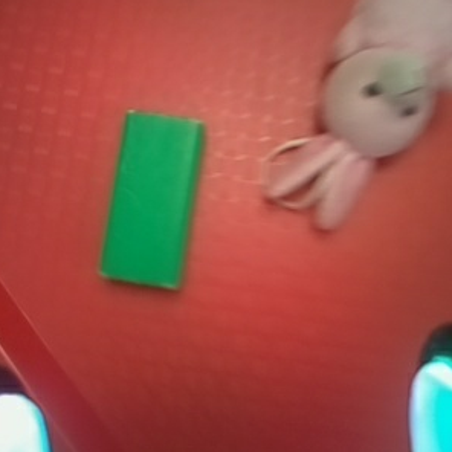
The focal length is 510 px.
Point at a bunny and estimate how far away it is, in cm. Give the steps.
Location: (399, 52)
Endpoints: (335, 44), (434, 101)
Size in pixels = sqrt((434 - 335)^2 + (101 - 44)^2) = 114 px
Real size: about 3.9 cm
Distance = focal length * real size / size in pixels = 510 * 3.9 / 114 = 17.4 cm
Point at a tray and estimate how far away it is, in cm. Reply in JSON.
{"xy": [225, 411], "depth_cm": 18.9}
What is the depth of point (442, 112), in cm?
19.6
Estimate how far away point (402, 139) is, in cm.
17.1
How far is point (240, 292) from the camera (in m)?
0.192
